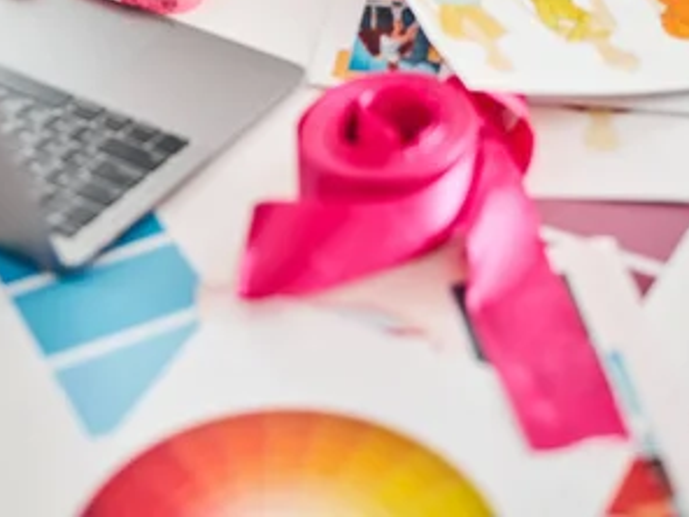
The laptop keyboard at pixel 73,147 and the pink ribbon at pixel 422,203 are 0.197 meters apart.
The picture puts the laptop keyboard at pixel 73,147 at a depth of 1.189 meters.
